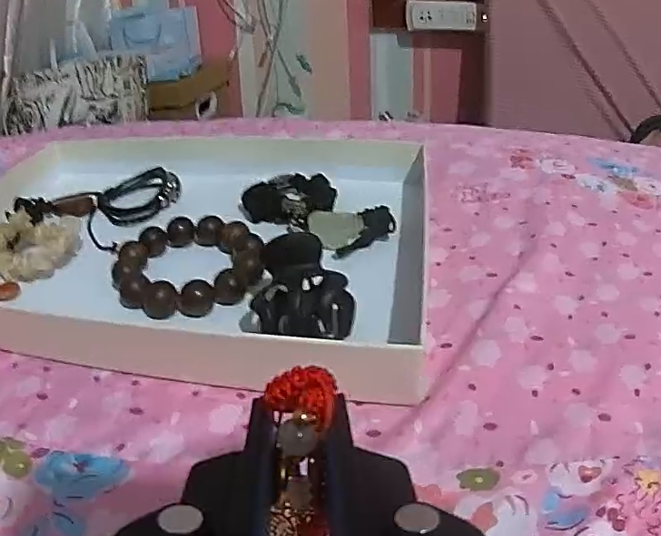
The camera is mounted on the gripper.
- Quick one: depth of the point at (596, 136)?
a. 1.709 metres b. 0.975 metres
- b.
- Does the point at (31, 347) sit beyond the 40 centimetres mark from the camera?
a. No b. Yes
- a.
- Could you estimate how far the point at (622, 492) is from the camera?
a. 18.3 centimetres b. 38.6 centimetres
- a.
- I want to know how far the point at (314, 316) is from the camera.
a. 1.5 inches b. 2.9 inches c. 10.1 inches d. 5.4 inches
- c.
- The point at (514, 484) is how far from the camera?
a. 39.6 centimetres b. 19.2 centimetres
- b.
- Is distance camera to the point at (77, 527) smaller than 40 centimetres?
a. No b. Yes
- b.
